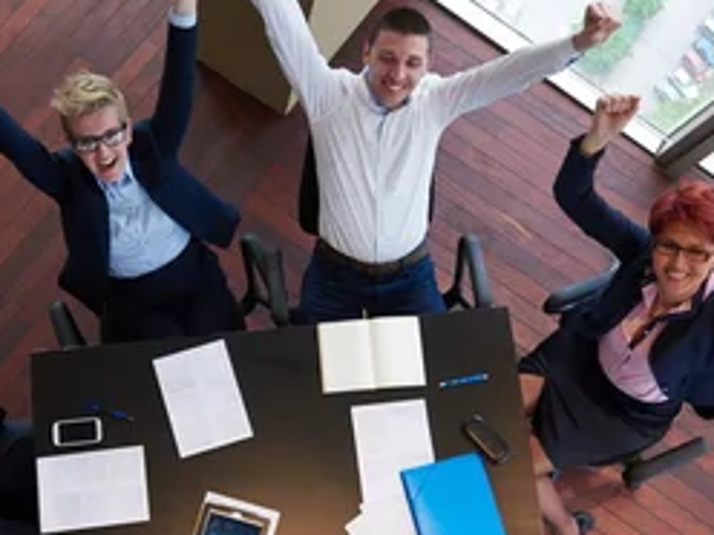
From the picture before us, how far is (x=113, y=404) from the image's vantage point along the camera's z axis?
2.59 meters

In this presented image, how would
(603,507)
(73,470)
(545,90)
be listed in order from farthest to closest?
(545,90) → (603,507) → (73,470)

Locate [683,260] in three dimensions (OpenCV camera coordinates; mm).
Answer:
(777, -11, 2669)

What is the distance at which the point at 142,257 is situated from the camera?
300 cm

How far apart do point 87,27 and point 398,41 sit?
72.9 inches

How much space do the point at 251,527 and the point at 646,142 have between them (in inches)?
98.7

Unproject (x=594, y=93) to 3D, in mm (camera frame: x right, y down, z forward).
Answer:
(909, -665, 4330)

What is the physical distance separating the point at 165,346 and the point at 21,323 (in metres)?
1.27

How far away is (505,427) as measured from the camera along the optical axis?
2.65 meters

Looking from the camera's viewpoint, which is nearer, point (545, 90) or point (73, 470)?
point (73, 470)

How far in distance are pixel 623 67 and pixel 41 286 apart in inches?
90.7

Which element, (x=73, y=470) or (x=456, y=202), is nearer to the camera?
(x=73, y=470)

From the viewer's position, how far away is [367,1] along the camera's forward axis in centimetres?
420

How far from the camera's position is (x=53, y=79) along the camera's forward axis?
4.10 m

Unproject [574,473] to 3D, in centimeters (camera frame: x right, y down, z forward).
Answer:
(74, 71, 370)

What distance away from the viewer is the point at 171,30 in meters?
2.84

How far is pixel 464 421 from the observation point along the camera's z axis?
2639 millimetres

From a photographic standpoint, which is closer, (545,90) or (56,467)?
(56,467)

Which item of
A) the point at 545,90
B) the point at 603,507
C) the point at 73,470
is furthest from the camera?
the point at 545,90

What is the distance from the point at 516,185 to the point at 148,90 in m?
1.45

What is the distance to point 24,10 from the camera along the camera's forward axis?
13.8 ft

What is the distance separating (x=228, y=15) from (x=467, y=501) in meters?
2.07

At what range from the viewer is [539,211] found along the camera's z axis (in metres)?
4.13
